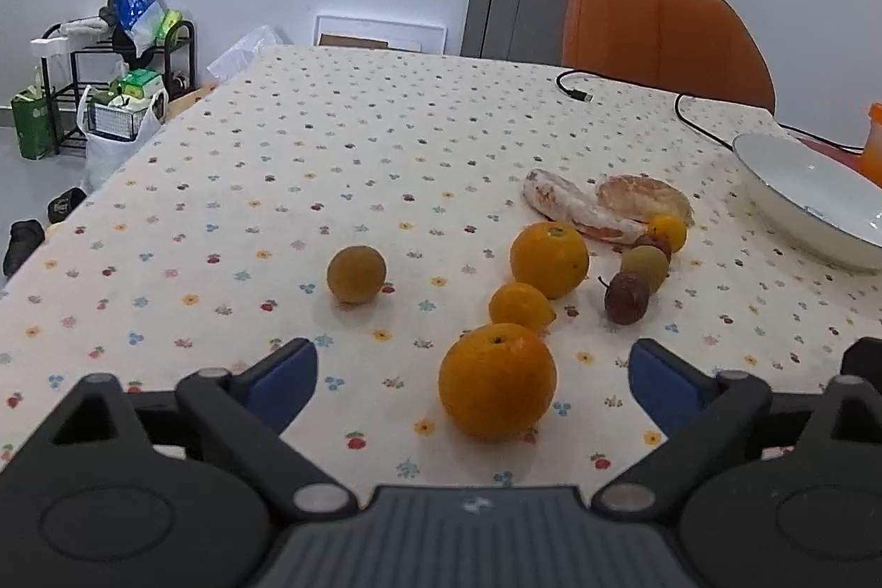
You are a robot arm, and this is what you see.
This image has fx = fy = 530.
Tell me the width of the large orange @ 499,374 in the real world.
42 mm
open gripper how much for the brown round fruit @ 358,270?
26 mm
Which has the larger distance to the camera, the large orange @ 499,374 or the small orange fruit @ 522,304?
the small orange fruit
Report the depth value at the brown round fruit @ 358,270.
225 mm
